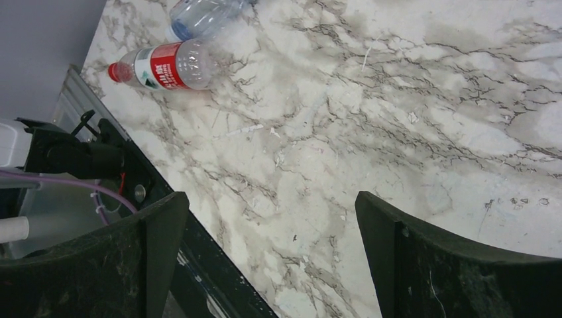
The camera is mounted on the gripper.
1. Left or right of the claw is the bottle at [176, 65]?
left
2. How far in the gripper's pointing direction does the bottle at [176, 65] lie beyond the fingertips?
0.241 metres
